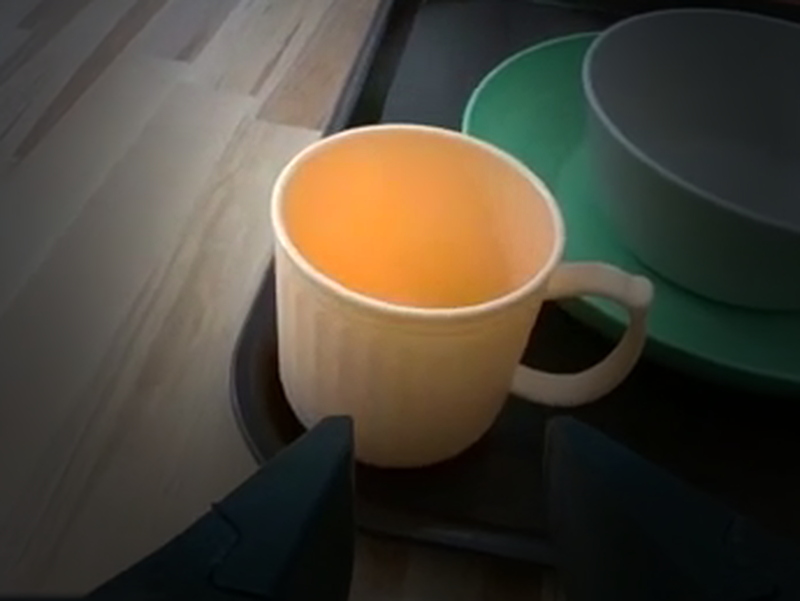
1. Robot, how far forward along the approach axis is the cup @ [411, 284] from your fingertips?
17.5 cm
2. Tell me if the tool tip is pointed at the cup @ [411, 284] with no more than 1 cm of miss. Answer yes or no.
no
